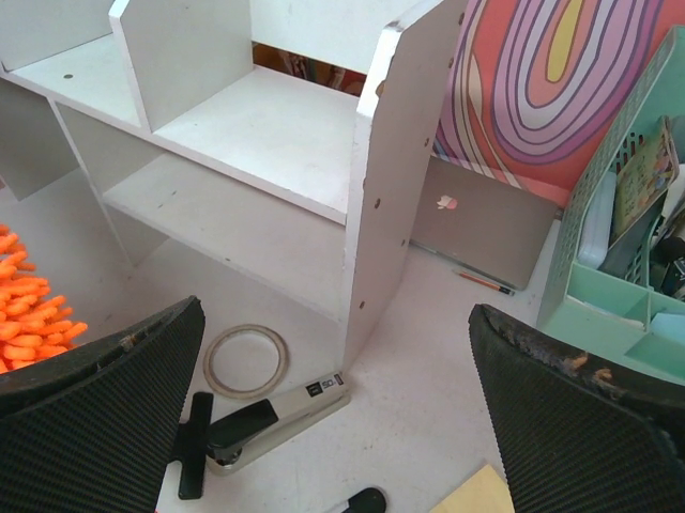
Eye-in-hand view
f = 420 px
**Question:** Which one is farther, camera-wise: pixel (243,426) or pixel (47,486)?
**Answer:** pixel (243,426)

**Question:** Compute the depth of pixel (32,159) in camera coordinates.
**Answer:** 63.1 cm

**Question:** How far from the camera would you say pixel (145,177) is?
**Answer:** 49.8 cm

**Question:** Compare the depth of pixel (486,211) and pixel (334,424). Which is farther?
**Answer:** pixel (486,211)

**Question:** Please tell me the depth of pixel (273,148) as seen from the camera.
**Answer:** 33.6 cm

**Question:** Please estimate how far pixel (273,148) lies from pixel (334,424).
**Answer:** 28.4 cm

